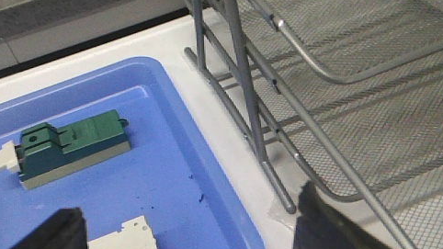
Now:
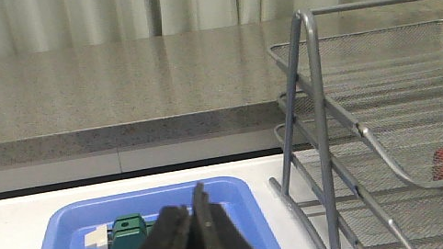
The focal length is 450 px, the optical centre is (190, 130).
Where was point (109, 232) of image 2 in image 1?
[18, 148]
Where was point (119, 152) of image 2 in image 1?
[9, 42]
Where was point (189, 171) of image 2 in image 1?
[96, 50]
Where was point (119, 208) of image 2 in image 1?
[25, 111]
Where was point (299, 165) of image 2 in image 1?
[213, 39]
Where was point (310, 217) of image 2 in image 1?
[228, 90]
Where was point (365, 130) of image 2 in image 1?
[280, 22]
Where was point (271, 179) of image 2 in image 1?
[186, 49]
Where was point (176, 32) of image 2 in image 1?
out of view
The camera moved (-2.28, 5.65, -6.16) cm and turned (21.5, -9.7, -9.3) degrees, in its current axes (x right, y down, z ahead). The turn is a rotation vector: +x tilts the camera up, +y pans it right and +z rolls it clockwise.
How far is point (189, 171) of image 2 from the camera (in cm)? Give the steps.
In image 1: (96, 50)
Lens distortion: small
Corrected for the turn = (96, 50) rotated by (-21.5, 9.7, 9.3) degrees = (174, 213)
Shift in y = 213 − 171 = 42 px
Pixels from centre = 213 − 130 = 83 px
Depth = (focal length × move down − pixels from centre × move ahead) / shift = (450 × 5.65 − 83 × (-6.16)) / 42 = (2542.5 − (-511.28)) / 42 = 3053.78 / 42 = 72.7 cm
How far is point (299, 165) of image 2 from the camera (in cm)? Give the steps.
In image 1: (213, 39)
Lens distortion: small
Corrected for the turn = (213, 39) rotated by (-21.5, 9.7, 9.3) degrees = (292, 221)
Shift in y = 221 − 165 = 56 px
Pixels from centre = 221 − 130 = 91 px
Depth = (focal length × move down − pixels from centre × move ahead) / shift = (450 × 5.65 − 91 × (-6.16)) / 56 = (2542.5 − (-560.56)) / 56 = 3103.06 / 56 = 55.4 cm
